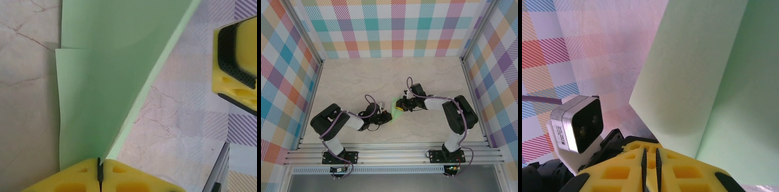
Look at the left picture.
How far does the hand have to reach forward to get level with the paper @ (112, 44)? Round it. About 2cm
